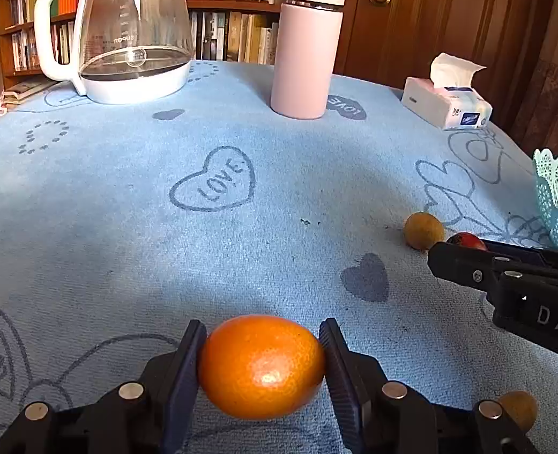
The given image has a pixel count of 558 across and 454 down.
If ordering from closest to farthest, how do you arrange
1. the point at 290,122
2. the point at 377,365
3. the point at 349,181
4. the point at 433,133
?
the point at 377,365 < the point at 349,181 < the point at 290,122 < the point at 433,133

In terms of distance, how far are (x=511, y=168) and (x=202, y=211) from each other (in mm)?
397

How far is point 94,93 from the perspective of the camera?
0.326m

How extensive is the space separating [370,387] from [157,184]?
19.7cm

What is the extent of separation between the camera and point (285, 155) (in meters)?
0.273

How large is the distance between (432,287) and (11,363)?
0.238m

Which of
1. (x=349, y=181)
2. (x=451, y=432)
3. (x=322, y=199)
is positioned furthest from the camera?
(x=349, y=181)

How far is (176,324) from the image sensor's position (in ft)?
0.480

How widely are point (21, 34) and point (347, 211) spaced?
1933 mm

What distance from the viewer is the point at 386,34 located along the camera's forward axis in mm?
987

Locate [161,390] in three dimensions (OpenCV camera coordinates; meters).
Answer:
(-0.030, 0.041, 0.072)

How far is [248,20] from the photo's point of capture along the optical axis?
3.010 feet

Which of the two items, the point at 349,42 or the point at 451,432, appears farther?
the point at 349,42

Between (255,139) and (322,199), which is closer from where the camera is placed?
(322,199)

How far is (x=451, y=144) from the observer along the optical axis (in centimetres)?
36.5

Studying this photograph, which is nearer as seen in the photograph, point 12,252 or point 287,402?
point 287,402

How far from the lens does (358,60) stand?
1076 millimetres

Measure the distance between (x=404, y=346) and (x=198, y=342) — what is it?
10.8 cm

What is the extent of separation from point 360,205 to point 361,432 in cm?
19.1

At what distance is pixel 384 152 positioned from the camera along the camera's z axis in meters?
0.309

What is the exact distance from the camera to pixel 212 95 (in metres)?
0.366

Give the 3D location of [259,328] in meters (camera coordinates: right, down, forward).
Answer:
(-0.006, 0.032, 0.100)

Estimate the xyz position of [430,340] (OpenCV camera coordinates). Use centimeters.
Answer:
(8.3, 6.0, 15.8)
